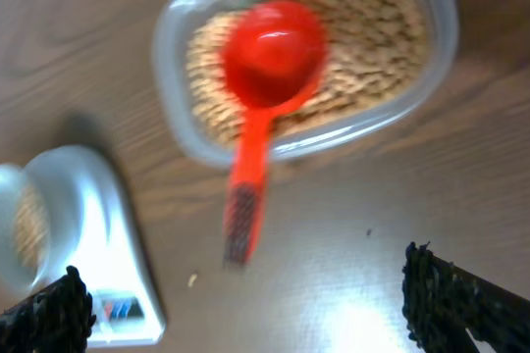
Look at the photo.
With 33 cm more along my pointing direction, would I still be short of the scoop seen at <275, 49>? No
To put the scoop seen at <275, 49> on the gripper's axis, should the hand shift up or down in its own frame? Up
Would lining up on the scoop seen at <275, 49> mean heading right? Yes
